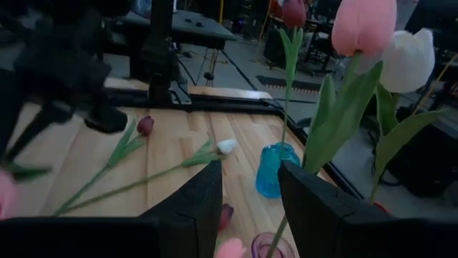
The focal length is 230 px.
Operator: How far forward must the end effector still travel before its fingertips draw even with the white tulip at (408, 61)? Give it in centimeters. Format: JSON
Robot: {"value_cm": 6.8}
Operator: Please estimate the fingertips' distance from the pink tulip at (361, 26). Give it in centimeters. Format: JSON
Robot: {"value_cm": 10.5}
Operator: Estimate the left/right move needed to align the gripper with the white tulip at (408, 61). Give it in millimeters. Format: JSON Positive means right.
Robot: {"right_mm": 111}
